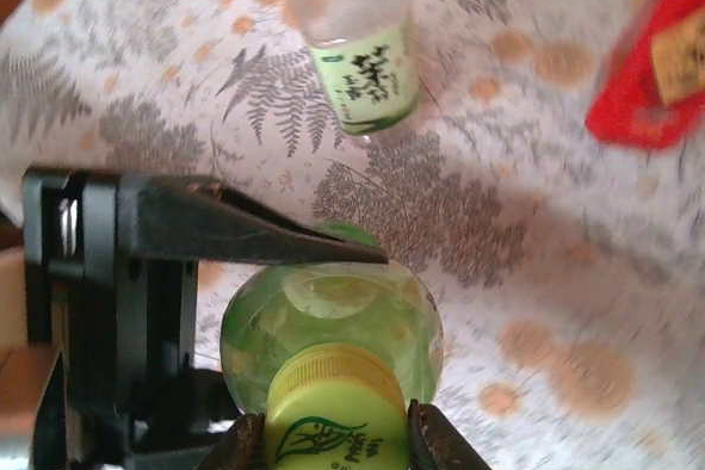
Q1. Test item: indicate whether the labelled bottle near (356, 29) is located left or right of the gripper. Answer in a sentence.
A1. Horizontally, the labelled bottle near (356, 29) is offset from the gripper to the right.

Q2. How much left-right adjustment before the fingers are lined up with the green bottle near (329, 345)? Answer in a sentence.
A2. With respect to the gripper tips, the lateral displacement of the green bottle near (329, 345) is 0.1 cm left.

Q3. Does the ray from the fingers go within 2.5 cm of the green label near (369, 79)?
A3. no

Q4. Camera frame question: should the TCP go up or down to point at the yellow-green cap near (335, 419)? Answer in a sentence.
A4. For the fingers to point right at the yellow-green cap near (335, 419), the wrist-cam view says move up.

